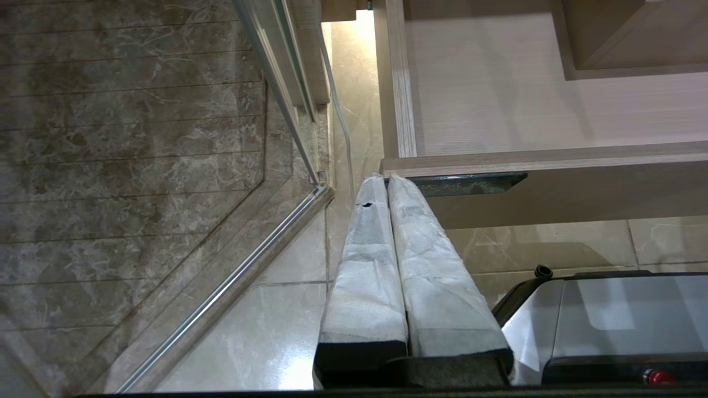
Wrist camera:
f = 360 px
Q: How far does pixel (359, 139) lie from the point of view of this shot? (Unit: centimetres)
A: Around 71.4 centimetres.
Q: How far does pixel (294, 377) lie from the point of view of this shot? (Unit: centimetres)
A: Around 60.5 centimetres.
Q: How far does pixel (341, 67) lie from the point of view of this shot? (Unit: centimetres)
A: Around 75.3 centimetres.
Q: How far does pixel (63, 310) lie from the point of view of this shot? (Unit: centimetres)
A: Around 63.0 centimetres.
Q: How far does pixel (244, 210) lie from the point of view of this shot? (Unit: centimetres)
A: Around 66.5 centimetres.
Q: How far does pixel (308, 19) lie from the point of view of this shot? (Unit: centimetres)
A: Around 47.2 centimetres.
